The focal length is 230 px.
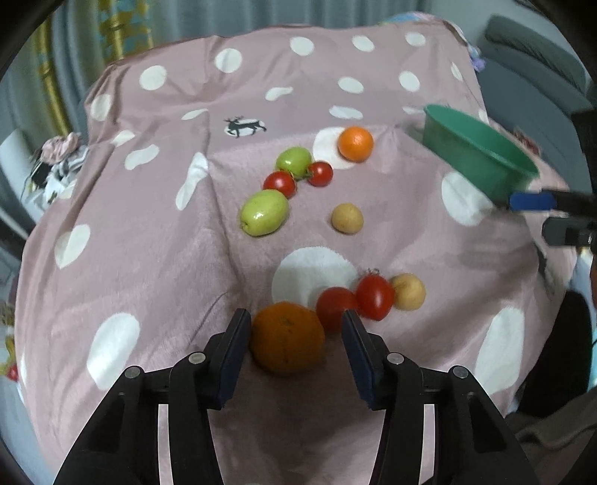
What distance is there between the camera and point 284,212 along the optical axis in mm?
195

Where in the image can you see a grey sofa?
[537,75]

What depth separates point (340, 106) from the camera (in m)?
0.402

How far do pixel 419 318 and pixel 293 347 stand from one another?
0.333 feet

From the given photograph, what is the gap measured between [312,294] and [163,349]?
11.1 cm

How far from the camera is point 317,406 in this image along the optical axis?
113 millimetres

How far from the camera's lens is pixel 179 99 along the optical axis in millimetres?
407

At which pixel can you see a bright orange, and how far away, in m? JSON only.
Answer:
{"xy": [356, 143], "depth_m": 0.249}

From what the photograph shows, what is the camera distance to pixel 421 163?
241 millimetres

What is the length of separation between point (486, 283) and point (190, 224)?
26.8 cm

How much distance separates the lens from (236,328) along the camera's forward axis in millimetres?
96

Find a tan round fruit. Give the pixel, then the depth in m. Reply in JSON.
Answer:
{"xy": [408, 291], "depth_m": 0.142}

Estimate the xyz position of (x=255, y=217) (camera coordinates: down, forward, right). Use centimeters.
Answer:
(-3.0, 18.1, -3.3)

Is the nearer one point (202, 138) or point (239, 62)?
point (202, 138)

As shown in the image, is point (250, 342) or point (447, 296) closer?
point (250, 342)

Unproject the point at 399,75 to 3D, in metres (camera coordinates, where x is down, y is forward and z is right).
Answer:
(-0.528, 0.474, 0.303)

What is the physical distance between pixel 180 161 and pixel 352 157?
0.780 ft

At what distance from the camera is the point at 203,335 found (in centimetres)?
12.0

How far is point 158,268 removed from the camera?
180mm

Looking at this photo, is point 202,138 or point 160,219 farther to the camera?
point 202,138
